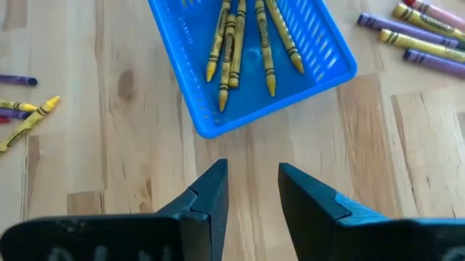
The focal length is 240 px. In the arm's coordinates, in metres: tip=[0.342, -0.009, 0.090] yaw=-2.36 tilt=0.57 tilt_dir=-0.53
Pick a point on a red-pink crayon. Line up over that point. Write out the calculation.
Red-pink crayon: pixel (447, 14)
Spot straight below the gripper: (266, 172)
Offset right in the image ≈ 0.153 m
Offset up in the image ≈ 0.130 m
Image right, in the arm's axes = (cos(yaw), sin(yaw)) = (cos(-2.36), sin(-2.36)) = (-0.710, -0.704)
Image up, in the arm's axes = (-sin(yaw), cos(yaw)) = (0.704, -0.710)
Move = offset right · image right + offset up · image up = 0.153 · (-0.710, -0.704) + 0.130 · (0.704, -0.710) = (-0.017, -0.200) m
Target = tip + move = (0.342, -0.009) + (-0.017, -0.200) = (0.325, -0.209) m
Length of the move = √((-0.017)² + (-0.200)²) = 0.201 m
Already lined up (within 0.02 m)? 0.201 ≥ 0.02, so no
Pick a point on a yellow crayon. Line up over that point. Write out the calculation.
Yellow crayon: pixel (293, 53)
Spot straight below the gripper: (266, 172)
Offset right in the image ≈ 0.025 m
Offset up in the image ≈ 0.105 m
Image right, in the arm's axes = (cos(yaw), sin(yaw)) = (cos(-2.36), sin(-2.36)) = (-0.710, -0.704)
Image up, in the arm's axes = (-sin(yaw), cos(yaw)) = (0.704, -0.710)
Move = offset right · image right + offset up · image up = 0.025 · (-0.710, -0.704) + 0.105 · (0.704, -0.710) = (0.056, -0.092) m
Target = tip + move = (0.342, -0.009) + (0.056, -0.092) = (0.398, -0.101) m
Length of the move = √(0.056² + (-0.092)²) = 0.108 m
Already lined up (within 0.02 m)? 0.108 ≥ 0.02, so no
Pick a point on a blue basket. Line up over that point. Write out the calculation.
Blue basket: pixel (186, 22)
Spot straight below the gripper: (266, 172)
Offset right in the image ≈ -0.076 m
Offset up in the image ≈ 0.147 m
Image right, in the arm's axes = (cos(yaw), sin(yaw)) = (cos(-2.36), sin(-2.36)) = (-0.710, -0.704)
Image up, in the arm's axes = (-sin(yaw), cos(yaw)) = (0.704, -0.710)
Move = offset right · image right + offset up · image up = -0.076 · (-0.710, -0.704) + 0.147 · (0.704, -0.710) = (0.157, -0.051) m
Target = tip + move = (0.342, -0.009) + (0.157, -0.051) = (0.499, -0.060) m
Length of the move = √(0.157² + (-0.051)²) = 0.165 m
Already lined up (within 0.02 m)? 0.165 ≥ 0.02, so no
